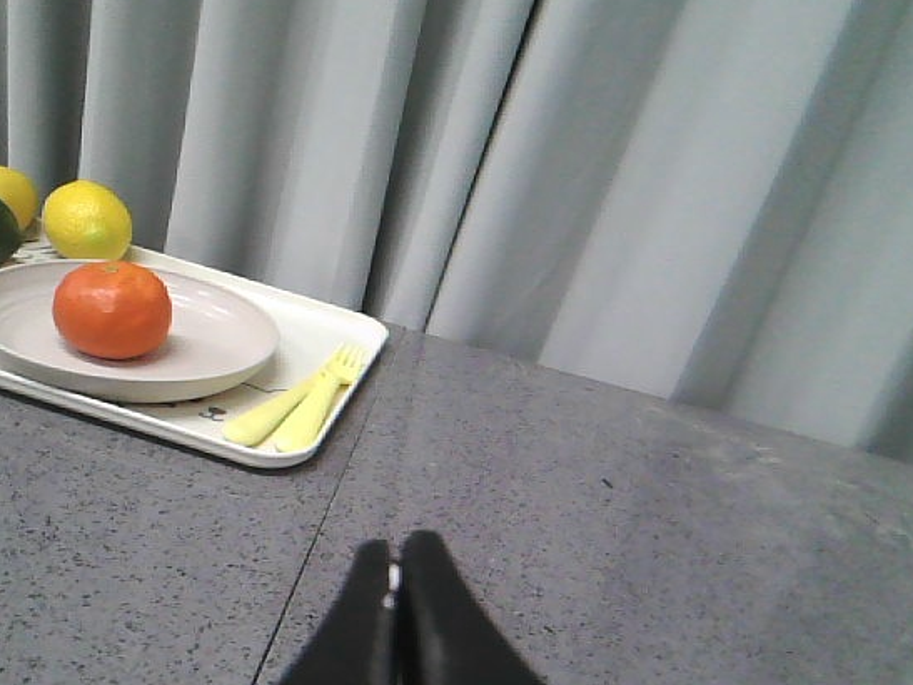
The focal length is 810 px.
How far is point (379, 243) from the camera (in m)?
0.72
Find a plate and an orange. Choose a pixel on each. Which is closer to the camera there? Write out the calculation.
Plate: at (222, 338), depth ≈ 63.8 cm
Orange: at (110, 304), depth ≈ 51.6 cm
Comparison: 51.6 < 63.8
Closer: orange
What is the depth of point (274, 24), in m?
0.65
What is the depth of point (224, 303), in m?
0.68
